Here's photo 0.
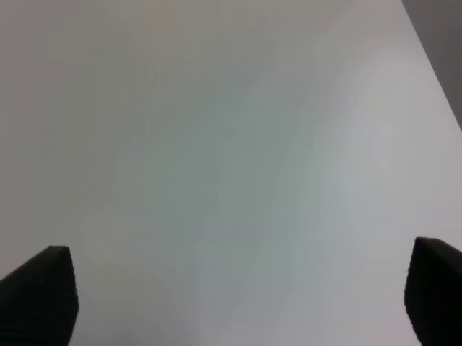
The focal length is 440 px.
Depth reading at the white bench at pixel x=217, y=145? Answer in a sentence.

I'd estimate 38.5 centimetres.

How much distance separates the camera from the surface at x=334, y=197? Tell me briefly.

Roughly 37.4 centimetres from the viewpoint.

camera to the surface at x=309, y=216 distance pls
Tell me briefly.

36.0 centimetres or so.

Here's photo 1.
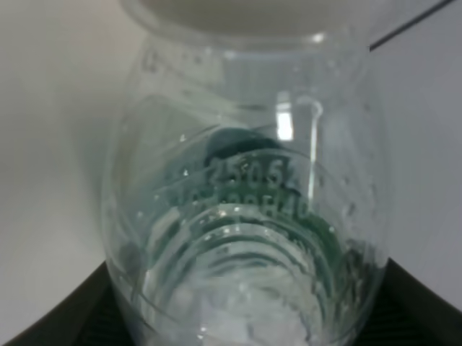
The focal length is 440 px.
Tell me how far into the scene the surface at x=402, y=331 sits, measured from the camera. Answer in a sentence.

The depth is 10.2 centimetres.

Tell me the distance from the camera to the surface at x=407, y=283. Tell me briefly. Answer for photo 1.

9.9 centimetres, roughly.

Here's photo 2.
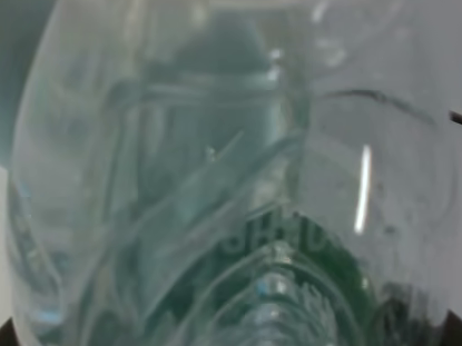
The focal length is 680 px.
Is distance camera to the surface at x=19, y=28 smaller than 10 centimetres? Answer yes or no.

no

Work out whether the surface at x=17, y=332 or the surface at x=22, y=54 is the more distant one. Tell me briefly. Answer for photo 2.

Looks like the surface at x=22, y=54.

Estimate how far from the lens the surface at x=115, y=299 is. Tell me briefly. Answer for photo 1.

About 11.5 centimetres from the camera.

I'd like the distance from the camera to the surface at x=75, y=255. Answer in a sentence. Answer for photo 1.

Its depth is about 24.9 centimetres.

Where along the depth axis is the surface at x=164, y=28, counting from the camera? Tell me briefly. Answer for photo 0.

Maybe 46.7 centimetres.

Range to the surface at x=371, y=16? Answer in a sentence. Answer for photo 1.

It's 31.2 centimetres away.

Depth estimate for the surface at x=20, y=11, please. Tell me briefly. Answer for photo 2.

23.8 centimetres.

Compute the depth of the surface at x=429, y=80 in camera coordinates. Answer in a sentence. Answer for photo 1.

Its depth is about 31.2 centimetres.

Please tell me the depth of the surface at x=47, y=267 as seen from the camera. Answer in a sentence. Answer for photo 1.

Its depth is about 23.7 centimetres.

